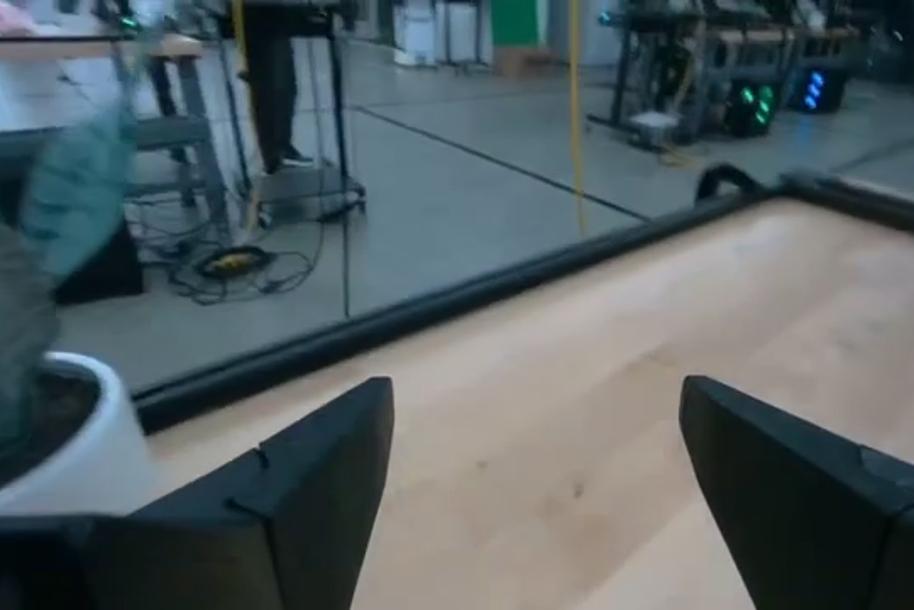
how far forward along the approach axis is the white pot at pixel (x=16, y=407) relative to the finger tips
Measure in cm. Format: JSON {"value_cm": 6.0}
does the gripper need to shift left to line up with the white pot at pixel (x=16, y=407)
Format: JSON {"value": true}
